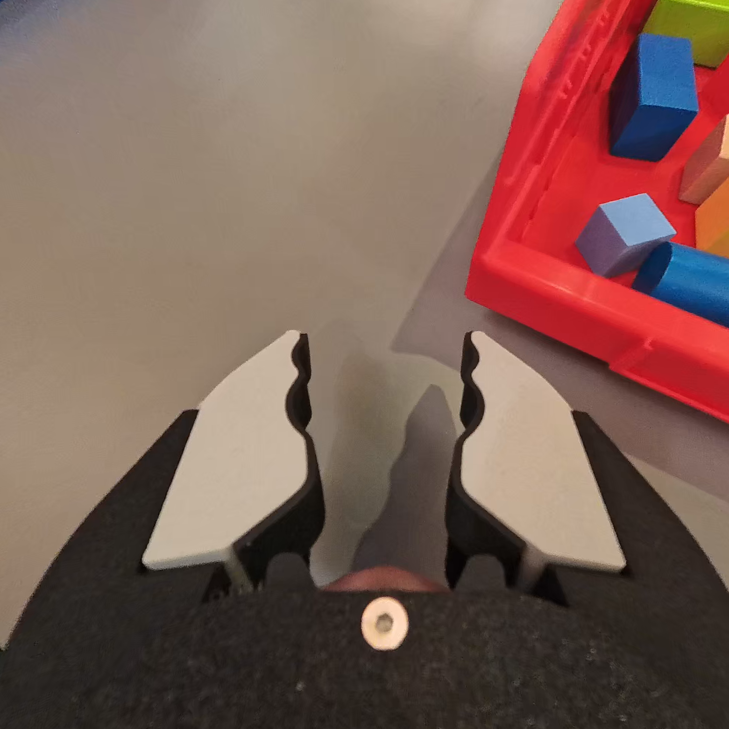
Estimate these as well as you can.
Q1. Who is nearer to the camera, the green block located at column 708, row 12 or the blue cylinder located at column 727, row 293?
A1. The blue cylinder is closer.

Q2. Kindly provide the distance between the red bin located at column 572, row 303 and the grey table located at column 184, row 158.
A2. Close to 23.2 centimetres.

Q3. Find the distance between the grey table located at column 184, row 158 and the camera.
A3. Around 23.3 centimetres.

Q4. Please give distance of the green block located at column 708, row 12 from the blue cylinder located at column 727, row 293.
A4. Just about 20.0 centimetres.

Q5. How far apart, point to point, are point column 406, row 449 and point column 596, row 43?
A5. My estimate is 18.2 centimetres.

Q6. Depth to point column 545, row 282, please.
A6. The depth is 12.6 centimetres.

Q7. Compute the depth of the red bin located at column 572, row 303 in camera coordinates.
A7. The camera is 12.4 centimetres from the red bin located at column 572, row 303.

